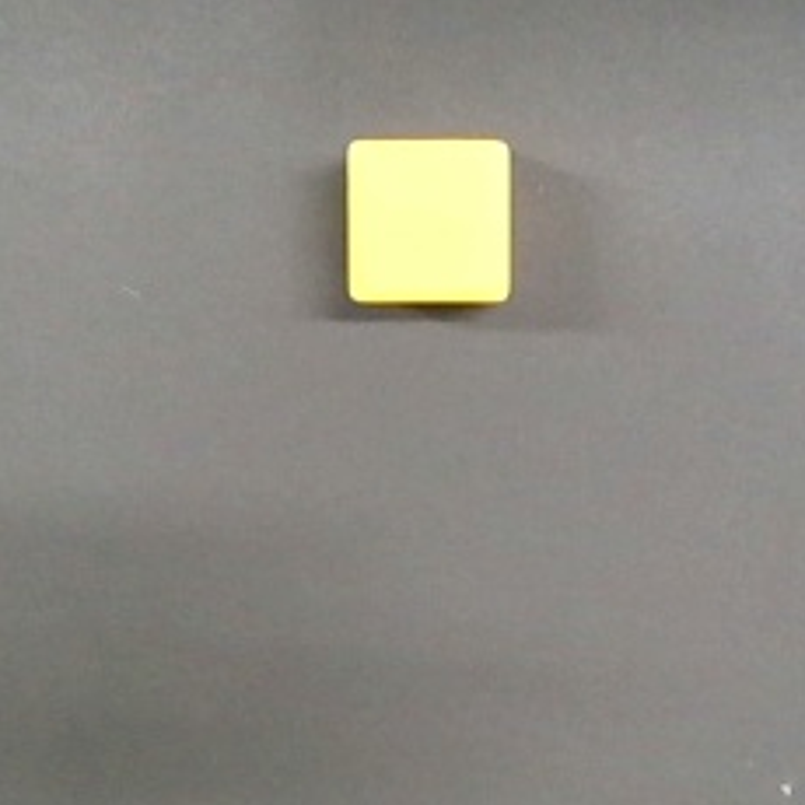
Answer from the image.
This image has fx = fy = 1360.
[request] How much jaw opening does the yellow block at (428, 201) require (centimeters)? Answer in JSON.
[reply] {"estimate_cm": 5.0}
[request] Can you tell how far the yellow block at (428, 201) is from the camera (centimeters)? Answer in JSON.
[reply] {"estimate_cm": 41.8}
